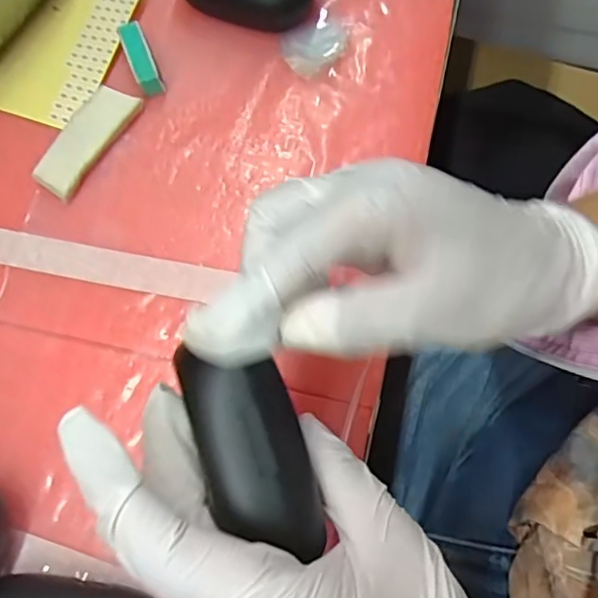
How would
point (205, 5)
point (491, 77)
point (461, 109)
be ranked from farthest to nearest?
point (491, 77) > point (461, 109) > point (205, 5)

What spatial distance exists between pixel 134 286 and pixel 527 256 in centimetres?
19.5

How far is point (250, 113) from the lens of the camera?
32.3 cm

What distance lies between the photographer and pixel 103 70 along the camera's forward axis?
0.33 meters

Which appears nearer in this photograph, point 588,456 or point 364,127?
point 588,456

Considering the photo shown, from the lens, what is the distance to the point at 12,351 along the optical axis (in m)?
0.29

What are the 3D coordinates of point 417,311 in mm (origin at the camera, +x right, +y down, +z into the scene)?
(36, 4, 173)

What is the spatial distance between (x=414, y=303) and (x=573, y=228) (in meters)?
0.07

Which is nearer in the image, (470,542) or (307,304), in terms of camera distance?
(307,304)

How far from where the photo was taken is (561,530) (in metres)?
0.24

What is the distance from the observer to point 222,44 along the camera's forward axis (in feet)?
1.11

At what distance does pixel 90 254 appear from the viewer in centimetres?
29.9

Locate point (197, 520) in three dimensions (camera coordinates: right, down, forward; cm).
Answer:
(-3.0, 6.6, 16.9)

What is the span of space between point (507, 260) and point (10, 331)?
24.1 centimetres

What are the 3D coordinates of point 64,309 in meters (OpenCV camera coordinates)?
(-0.121, 0.005, 0.291)

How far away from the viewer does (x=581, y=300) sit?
0.671 feet

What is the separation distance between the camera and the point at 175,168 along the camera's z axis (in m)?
0.32

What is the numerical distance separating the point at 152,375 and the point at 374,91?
0.20 m

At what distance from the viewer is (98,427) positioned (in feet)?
0.52

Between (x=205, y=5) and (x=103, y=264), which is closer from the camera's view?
(x=103, y=264)

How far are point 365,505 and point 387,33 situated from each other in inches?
11.02

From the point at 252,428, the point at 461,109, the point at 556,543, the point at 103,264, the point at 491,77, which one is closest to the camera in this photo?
the point at 252,428

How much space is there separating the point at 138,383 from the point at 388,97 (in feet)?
0.70
